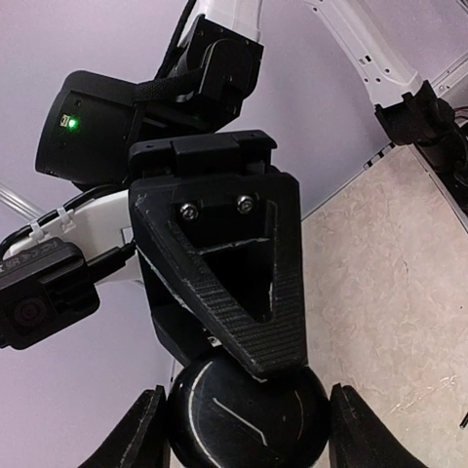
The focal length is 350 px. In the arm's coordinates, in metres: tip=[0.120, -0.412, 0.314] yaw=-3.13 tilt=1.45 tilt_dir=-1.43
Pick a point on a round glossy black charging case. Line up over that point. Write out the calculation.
Round glossy black charging case: at (244, 421)
Going straight down, the gripper lands at: (247, 404)
Offset right in the image ≈ 0.005 m
Offset up in the image ≈ -0.008 m
Image right, in the arm's axes = (cos(yaw), sin(yaw)) = (cos(-3.13), sin(-3.13)) = (-1.000, -0.012)
Image up, in the arm's axes = (-sin(yaw), cos(yaw)) = (0.012, -1.000)
Move = offset right · image right + offset up · image up = 0.005 · (-1.000, -0.012) + (-0.008) · (0.012, -1.000) = (-0.005, 0.008) m
Target = tip + move = (0.120, -0.412) + (-0.005, 0.008) = (0.115, -0.404) m
Distance to move = √((-0.005)² + 0.008²) = 0.009 m
Lined up to begin with (within 0.02 m)? 0.009 < 0.02, so yes
